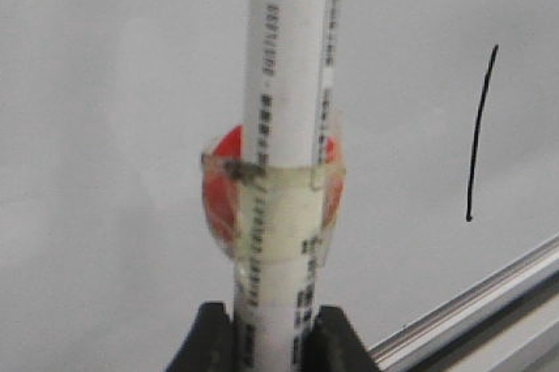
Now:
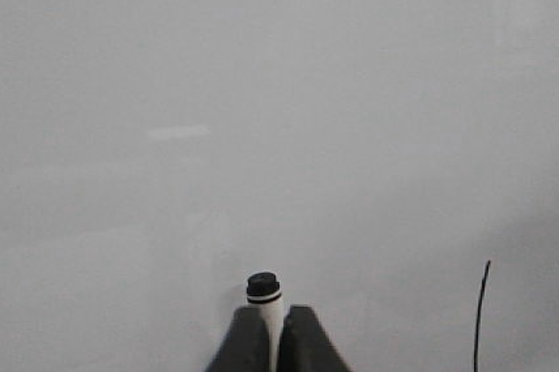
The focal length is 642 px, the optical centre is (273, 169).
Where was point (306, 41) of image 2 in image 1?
out of view
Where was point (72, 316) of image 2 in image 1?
out of view
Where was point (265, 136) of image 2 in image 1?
out of view
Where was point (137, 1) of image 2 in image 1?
out of view
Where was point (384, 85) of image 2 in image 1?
out of view
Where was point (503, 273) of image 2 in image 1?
[521, 67]
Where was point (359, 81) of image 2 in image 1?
out of view
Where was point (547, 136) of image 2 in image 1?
out of view
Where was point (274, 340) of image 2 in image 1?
on the gripper
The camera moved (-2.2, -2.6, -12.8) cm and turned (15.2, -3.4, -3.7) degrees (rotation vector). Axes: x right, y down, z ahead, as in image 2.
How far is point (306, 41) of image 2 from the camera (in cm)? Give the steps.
In image 1: out of view, so can't triangulate
Depth ≈ 28.5 cm
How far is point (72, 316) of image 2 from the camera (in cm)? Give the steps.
In image 1: out of view, so can't triangulate
Depth ≈ 25.1 cm
